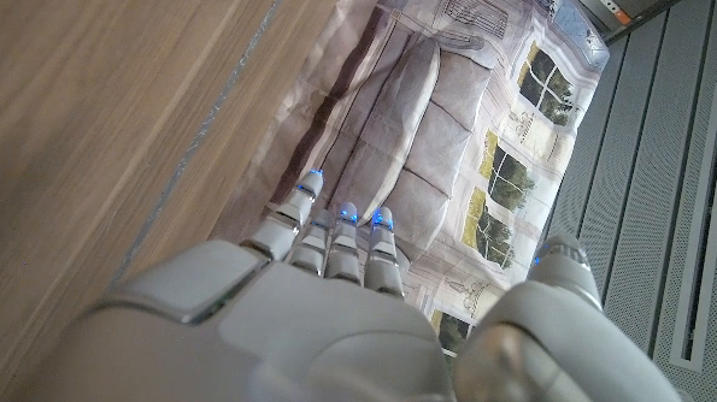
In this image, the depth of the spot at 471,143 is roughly 70.8 cm.
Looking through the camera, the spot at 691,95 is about 122.9 cm away.
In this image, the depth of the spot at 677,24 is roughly 146.3 cm.
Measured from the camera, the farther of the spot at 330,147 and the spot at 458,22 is the spot at 458,22.
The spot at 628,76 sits 157.9 cm from the camera.
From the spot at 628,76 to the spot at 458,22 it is 158.5 cm.
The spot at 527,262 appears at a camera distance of 76.6 cm.
